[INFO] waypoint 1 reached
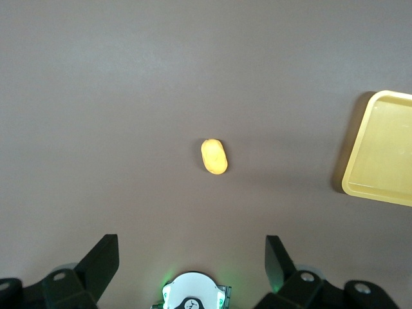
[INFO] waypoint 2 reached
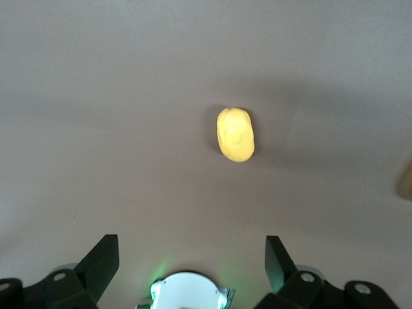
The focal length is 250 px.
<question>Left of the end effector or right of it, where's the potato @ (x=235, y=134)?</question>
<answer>right</answer>
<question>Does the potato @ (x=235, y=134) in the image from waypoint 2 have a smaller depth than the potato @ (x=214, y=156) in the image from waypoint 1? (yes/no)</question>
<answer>yes</answer>
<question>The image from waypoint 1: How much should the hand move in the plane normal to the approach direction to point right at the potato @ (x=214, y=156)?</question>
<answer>0.024 m to the right and 0.027 m up</answer>
